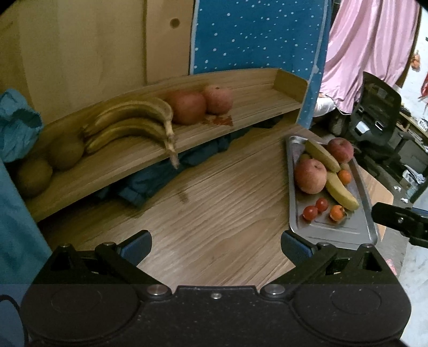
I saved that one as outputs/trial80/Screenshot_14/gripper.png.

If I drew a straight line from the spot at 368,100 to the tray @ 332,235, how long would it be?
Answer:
151.7 cm
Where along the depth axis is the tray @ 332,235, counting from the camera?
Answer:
29.5 cm
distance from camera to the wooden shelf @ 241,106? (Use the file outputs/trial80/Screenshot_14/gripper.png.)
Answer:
41.9 cm
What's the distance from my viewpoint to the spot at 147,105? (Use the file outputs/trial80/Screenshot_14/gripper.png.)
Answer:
27.9 cm
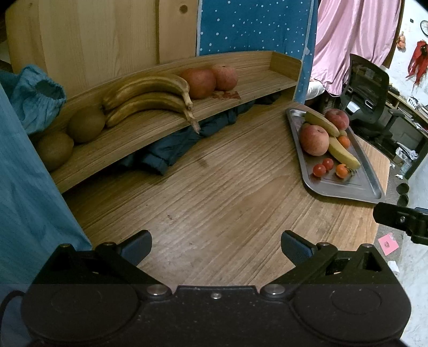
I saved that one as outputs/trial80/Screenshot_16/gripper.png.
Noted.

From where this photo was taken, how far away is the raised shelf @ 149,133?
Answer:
28.0 cm
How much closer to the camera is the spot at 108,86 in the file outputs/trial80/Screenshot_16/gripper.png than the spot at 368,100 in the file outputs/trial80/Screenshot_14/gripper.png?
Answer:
88.1 cm
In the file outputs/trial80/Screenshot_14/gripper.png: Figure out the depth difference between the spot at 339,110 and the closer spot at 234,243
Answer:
143.9 cm
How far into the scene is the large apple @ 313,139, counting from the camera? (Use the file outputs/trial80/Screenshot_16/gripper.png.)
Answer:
35.0 cm
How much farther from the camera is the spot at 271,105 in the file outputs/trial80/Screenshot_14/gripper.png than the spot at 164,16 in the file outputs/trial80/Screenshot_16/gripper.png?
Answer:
19.2 cm
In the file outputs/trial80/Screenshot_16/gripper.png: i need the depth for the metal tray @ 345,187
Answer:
33.0 cm
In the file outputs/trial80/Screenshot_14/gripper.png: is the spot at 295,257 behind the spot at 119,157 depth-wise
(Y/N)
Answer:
N
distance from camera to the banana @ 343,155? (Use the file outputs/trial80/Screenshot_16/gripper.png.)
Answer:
35.6 cm
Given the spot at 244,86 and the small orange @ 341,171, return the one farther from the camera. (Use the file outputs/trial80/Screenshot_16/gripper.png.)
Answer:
The spot at 244,86
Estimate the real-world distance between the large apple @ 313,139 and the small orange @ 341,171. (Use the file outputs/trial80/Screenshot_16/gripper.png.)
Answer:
8.4 cm
